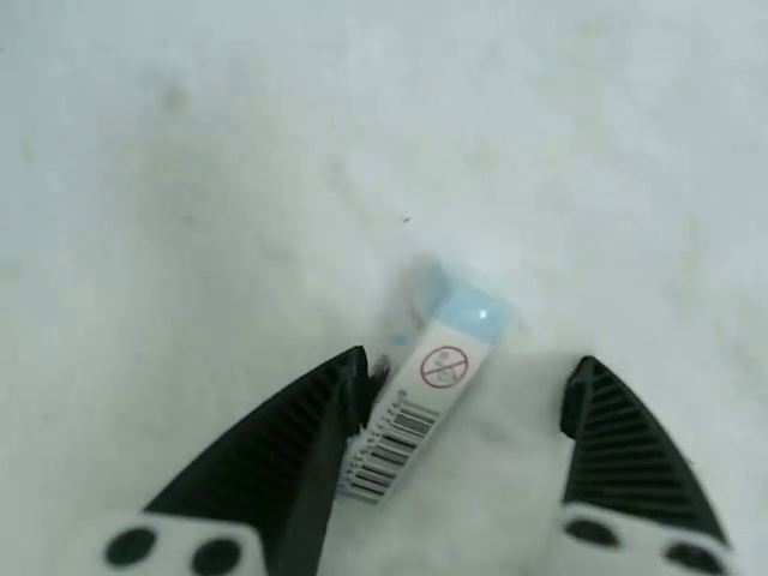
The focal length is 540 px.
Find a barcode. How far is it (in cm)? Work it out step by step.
Pixel: (399, 435)
Opposite edges: (371, 438), (406, 463)
Size in pixels = sqrt((406 - 371)^2 + (463 - 438)^2) = 43 px
True size: about 1.1 cm
Depth = focal length * true size / size in pixels = 540 * 1.1 / 43 = 13.8 cm
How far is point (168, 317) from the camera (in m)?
0.155
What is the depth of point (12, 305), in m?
0.169
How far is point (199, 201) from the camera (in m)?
0.147
